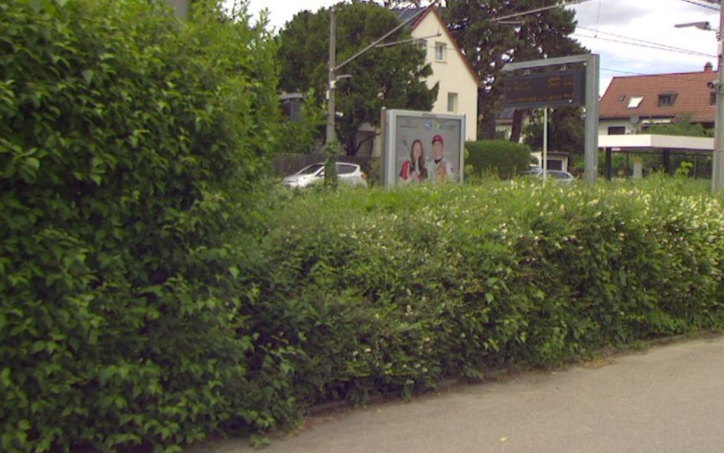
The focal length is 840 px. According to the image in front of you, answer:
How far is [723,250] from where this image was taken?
8.44 metres

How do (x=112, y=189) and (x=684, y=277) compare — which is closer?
(x=112, y=189)

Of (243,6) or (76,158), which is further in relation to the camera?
(243,6)

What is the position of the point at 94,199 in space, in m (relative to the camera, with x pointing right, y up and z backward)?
(-1.33, 0.13, -4.19)

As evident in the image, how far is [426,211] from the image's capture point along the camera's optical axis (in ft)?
22.2

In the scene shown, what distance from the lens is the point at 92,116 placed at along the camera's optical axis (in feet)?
13.8

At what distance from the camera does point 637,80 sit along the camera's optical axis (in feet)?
241

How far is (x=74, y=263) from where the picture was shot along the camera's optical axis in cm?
404

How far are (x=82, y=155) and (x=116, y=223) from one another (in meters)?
0.40

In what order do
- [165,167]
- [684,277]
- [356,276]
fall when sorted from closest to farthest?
[165,167] → [356,276] → [684,277]

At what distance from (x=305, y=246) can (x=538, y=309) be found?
80.6 inches

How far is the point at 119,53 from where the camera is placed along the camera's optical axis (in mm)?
4159

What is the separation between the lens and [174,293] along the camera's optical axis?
176 inches

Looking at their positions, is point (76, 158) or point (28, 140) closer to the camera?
point (28, 140)

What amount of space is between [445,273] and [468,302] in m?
0.26

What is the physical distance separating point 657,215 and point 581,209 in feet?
3.66

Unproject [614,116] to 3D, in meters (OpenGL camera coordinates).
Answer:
(21.60, 9.04, -71.41)

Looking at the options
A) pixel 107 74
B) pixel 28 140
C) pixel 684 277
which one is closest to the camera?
pixel 28 140

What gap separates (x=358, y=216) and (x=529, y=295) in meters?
1.42

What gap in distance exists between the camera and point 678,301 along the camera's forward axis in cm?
817

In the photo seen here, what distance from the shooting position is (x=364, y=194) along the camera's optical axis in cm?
772

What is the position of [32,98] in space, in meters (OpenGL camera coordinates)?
(-1.53, 0.57, -3.89)

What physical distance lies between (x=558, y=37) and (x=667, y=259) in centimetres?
4928
